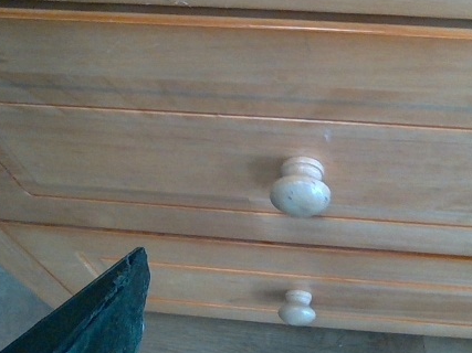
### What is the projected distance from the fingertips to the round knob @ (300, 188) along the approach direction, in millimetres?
70 mm.

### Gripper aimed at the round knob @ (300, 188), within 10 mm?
No.

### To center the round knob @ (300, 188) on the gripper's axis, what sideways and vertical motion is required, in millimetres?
2 mm left, 27 mm down.

